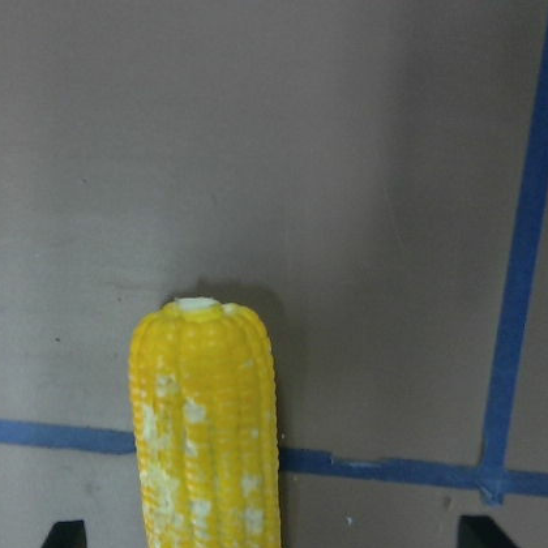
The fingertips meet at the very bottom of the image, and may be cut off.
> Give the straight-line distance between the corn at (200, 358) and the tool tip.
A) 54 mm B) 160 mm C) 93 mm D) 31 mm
A
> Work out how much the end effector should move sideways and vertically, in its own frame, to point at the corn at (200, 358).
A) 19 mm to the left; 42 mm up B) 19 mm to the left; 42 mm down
A
